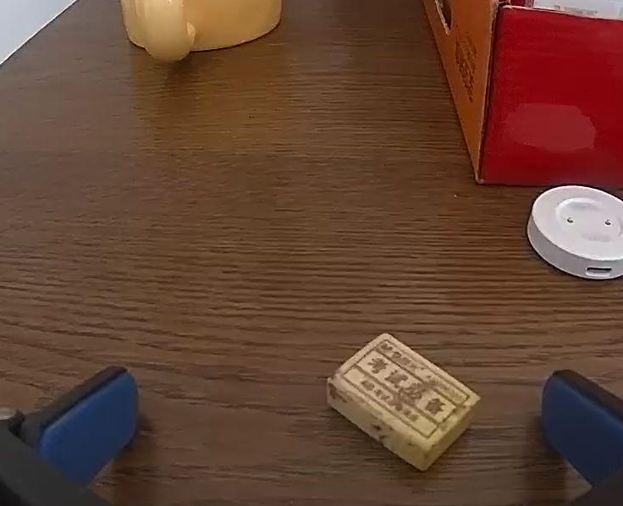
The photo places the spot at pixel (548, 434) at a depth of 13.5 centimeters.
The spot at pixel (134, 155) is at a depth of 25.3 centimeters.
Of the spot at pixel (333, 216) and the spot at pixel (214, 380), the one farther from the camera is the spot at pixel (333, 216).
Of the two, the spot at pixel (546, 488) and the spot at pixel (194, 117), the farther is the spot at pixel (194, 117).
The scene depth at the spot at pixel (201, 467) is 14.5 centimeters.
